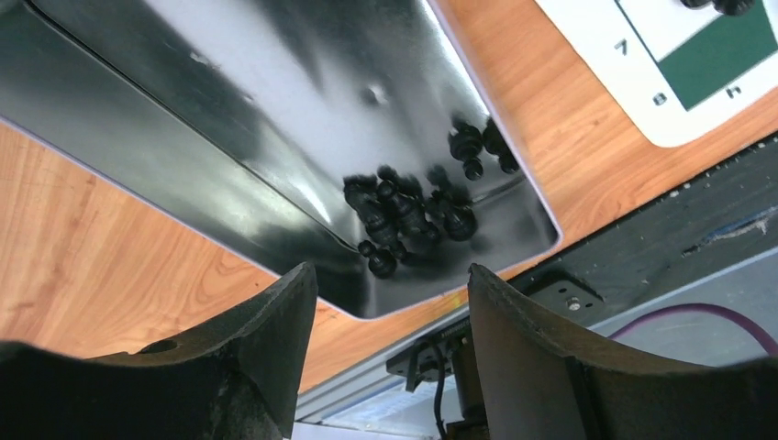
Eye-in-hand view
- At what distance from the camera does the black pawn seen at (382, 263) appear? No need to be exact.
- 22 centimeters
- Would lining up on the board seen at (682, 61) mean heading right? Write 1 for yes and 0 for no.
- 1
- How far does the arm still need to advance before the fingertips are even with the board? No need to be exact.
- 8 centimeters
- Sighting down the gripper, is the black pawn seen at (382, 263) within 3 centimeters of that line? Write 1 for yes and 0 for no.
- 0
